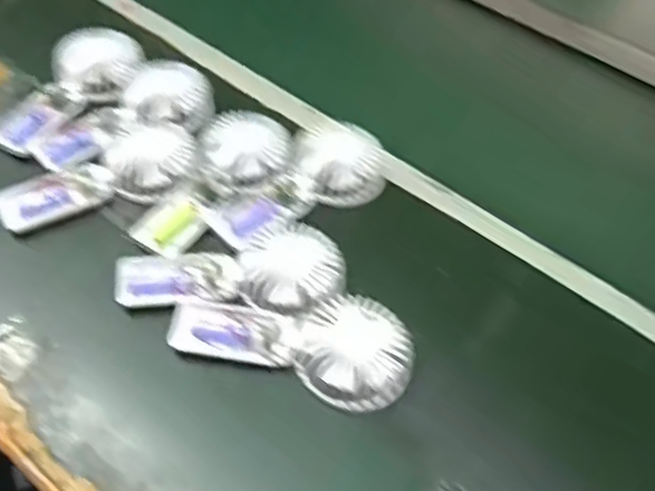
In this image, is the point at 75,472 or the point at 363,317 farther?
the point at 363,317

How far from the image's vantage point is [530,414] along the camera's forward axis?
25.25 inches

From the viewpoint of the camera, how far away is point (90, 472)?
18.77 inches

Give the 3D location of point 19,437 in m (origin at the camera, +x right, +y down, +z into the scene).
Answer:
(-0.223, 0.139, 0.478)

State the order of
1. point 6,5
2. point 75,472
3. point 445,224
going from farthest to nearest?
point 6,5 > point 445,224 > point 75,472

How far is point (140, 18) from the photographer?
0.851 m

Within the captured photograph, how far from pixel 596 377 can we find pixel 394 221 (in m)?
0.234

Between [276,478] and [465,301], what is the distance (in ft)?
0.910

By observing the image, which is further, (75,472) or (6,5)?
(6,5)

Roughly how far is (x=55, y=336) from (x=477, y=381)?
15.44 inches

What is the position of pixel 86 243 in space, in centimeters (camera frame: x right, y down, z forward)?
(-21.3, -0.2, 58.7)

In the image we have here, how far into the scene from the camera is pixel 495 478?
63.4cm

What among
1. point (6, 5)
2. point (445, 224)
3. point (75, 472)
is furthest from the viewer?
point (6, 5)

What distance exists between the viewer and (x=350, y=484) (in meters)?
0.491

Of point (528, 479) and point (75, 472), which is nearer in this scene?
point (75, 472)

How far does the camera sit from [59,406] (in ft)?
1.658

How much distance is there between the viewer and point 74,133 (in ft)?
2.167

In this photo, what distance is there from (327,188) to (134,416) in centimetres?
26.1

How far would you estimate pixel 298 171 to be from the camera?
631mm

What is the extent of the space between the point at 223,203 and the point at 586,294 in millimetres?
349

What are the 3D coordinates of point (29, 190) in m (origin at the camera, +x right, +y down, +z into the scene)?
(-0.271, -0.050, 0.600)

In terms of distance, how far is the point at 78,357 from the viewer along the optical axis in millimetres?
530

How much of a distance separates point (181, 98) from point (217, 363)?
29.2cm
